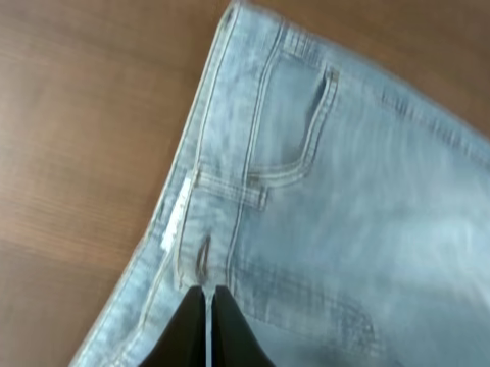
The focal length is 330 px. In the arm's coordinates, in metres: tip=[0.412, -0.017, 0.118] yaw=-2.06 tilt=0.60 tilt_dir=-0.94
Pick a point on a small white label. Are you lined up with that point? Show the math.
Small white label: pixel (168, 236)
Going straight down, the gripper lands at: (154, 249)
Offset right in the image ≈ 0.009 m
Offset up in the image ≈ 0.008 m
Image right, in the arm's axes = (cos(yaw), sin(yaw)) = (cos(-2.06), sin(-2.06)) = (-0.470, -0.883)
Image up, in the arm's axes = (-sin(yaw), cos(yaw)) = (0.883, -0.470)
Move = offset right × image right + offset up × image up = 0.009 × (-0.470, -0.883) + 0.008 × (0.883, -0.470) = (0.003, -0.012) m
Target = tip + move = (0.412, -0.017) + (0.003, -0.012) = (0.415, -0.029) m
Distance to move = √(0.003² + (-0.012)²) = 0.012 m
Lined up (within 0.02 m)? 0.012 < 0.02, so yes
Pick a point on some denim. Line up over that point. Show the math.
Denim: pixel (346, 208)
Going straight down, the gripper lands at: (154, 249)
Offset right in the image ≈ 0.150 m
Offset up in the image ≈ 0.029 m
Image right, in the arm's axes = (cos(yaw), sin(yaw)) = (cos(-2.06), sin(-2.06)) = (-0.470, -0.883)
Image up, in the arm's axes = (-sin(yaw), cos(yaw)) = (0.883, -0.470)
Move = offset right × image right + offset up × image up = 0.150 × (-0.470, -0.883) + 0.029 × (0.883, -0.470) = (-0.045, -0.146) m
Target = tip + move = (0.412, -0.017) + (-0.045, -0.146) = (0.367, -0.163) m
Distance to move = √((-0.045)² + (-0.146)²) = 0.153 m
Lined up already (within 0.02 m)? 0.153 ≥ 0.02, so no
